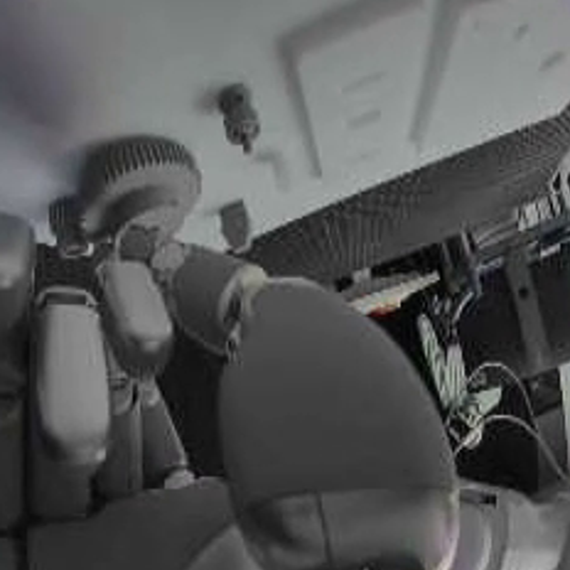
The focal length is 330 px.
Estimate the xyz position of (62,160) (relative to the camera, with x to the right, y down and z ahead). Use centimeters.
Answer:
(-9.1, -4.4, 11.3)

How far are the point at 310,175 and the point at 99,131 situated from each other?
136 mm

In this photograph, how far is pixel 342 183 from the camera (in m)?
0.241

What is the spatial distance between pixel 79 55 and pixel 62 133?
0.035 metres

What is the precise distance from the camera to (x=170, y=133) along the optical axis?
0.128 m

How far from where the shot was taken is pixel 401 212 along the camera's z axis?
375 mm

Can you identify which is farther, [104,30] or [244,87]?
[244,87]

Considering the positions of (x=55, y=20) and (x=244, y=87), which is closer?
(x=55, y=20)

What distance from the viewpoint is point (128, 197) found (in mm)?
123

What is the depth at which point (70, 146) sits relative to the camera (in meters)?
0.108

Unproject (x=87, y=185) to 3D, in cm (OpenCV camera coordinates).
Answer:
(-8.0, -3.4, 11.7)

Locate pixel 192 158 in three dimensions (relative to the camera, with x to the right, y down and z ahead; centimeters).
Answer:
(-4.0, -4.6, 13.9)

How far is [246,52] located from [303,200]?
14.6 cm

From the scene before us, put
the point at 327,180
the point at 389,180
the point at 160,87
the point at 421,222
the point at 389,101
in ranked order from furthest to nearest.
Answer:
1. the point at 421,222
2. the point at 389,180
3. the point at 327,180
4. the point at 389,101
5. the point at 160,87

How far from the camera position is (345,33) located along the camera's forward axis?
10.4cm

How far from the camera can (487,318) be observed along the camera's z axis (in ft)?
3.736

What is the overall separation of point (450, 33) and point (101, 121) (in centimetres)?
14.3

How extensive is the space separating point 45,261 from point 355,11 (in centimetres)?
22.1

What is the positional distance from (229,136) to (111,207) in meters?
0.054

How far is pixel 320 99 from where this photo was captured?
0.134 meters

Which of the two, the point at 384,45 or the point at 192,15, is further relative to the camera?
the point at 384,45

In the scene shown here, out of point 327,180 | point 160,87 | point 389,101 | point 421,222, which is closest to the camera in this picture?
point 160,87

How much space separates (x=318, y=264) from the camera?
492 mm
